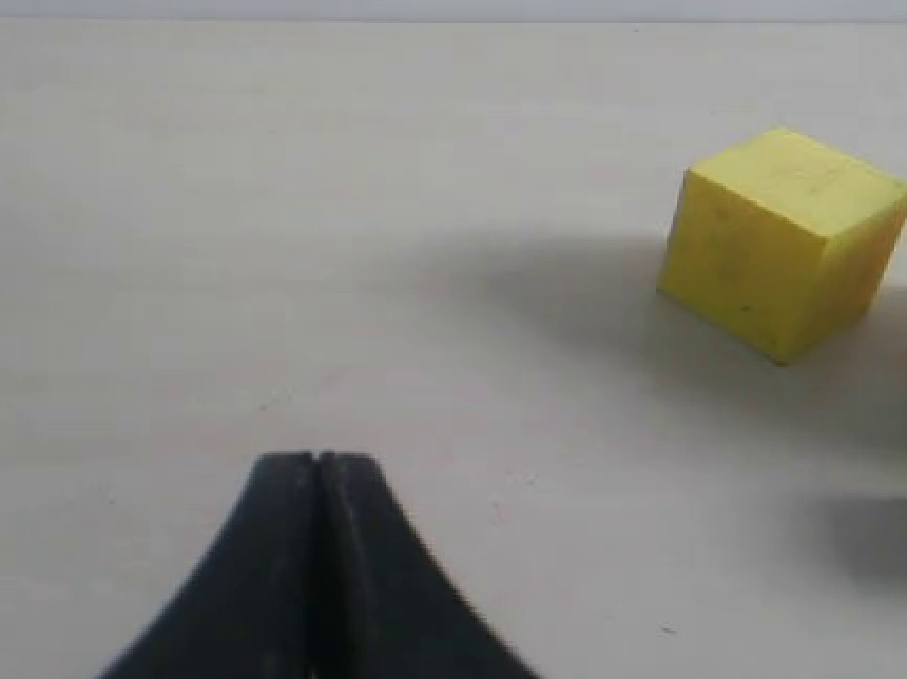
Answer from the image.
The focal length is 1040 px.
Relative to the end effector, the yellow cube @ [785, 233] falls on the right.
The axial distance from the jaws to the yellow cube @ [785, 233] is 10.0 in.
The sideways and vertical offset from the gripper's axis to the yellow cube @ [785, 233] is 6.6 in right and 2.1 in down.
